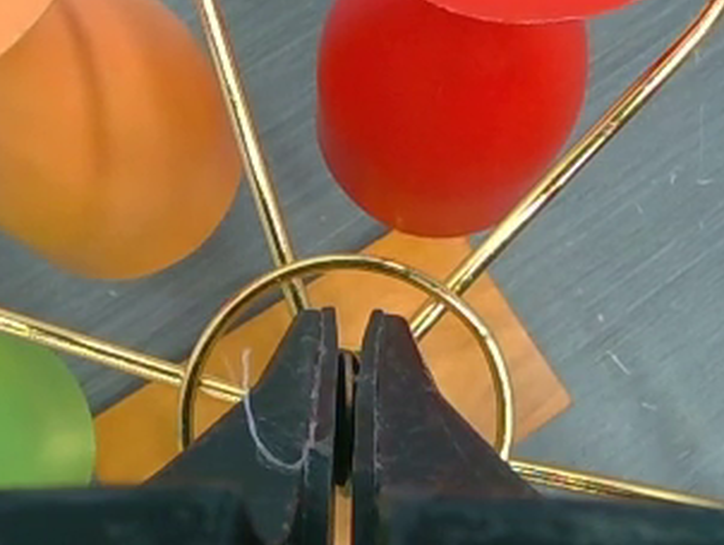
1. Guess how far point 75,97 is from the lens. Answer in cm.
Roughly 21.5cm.
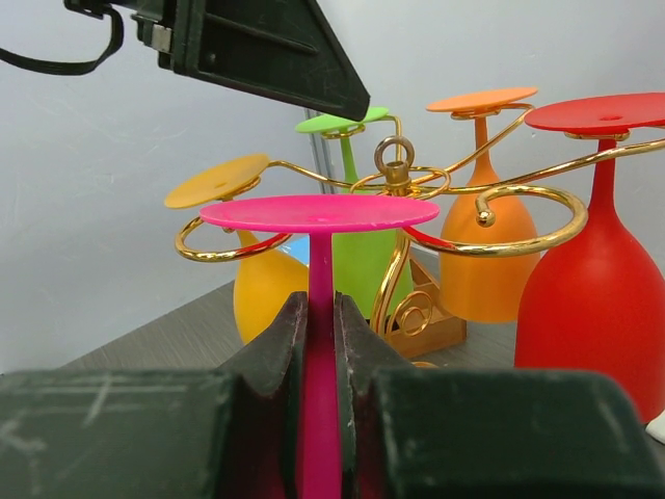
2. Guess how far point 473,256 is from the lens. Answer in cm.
Roughly 11.9cm.
